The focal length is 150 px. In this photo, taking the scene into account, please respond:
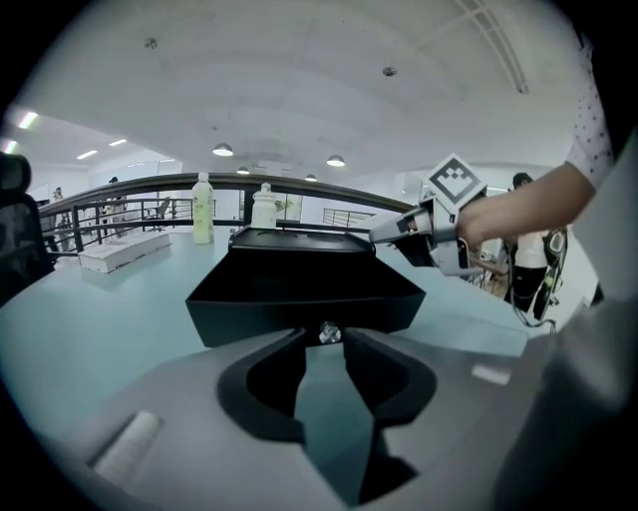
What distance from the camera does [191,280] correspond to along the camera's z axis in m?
0.214

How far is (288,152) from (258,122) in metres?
1.599

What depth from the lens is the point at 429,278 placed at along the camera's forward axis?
1.226 ft

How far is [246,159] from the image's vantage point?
15.446 ft

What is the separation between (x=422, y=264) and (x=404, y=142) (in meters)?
4.400

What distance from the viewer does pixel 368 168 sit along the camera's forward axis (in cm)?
445.9

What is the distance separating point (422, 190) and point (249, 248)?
18.088 feet

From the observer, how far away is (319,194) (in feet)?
2.507

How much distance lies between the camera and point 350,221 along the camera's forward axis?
5.527 m

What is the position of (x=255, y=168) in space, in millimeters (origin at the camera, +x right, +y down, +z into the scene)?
(-2546, -3339, 5050)

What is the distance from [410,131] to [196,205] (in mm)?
4431

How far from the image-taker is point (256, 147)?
422.7 cm

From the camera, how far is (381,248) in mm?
655

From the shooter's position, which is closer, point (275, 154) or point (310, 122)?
point (310, 122)

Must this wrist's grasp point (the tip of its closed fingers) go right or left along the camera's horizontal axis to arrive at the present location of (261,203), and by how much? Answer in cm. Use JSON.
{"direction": "left", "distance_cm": 18.9}

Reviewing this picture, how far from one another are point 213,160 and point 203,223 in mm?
6029

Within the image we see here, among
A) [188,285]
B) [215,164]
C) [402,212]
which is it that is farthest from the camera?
[215,164]

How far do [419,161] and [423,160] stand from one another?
118mm

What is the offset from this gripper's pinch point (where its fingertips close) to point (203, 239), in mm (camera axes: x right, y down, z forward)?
(-368, -101, 278)

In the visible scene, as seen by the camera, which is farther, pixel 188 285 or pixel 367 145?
pixel 367 145

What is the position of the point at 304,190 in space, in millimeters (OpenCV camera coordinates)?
(-87, -329, 727)

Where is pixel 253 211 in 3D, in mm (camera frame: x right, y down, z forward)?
(-212, -136, 434)

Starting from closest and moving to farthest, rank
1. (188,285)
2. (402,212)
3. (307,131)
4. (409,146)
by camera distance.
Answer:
1. (188,285)
2. (402,212)
3. (409,146)
4. (307,131)

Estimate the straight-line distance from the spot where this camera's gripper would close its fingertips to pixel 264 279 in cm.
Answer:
16.0

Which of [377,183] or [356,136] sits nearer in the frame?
[356,136]

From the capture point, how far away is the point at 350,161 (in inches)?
192.72
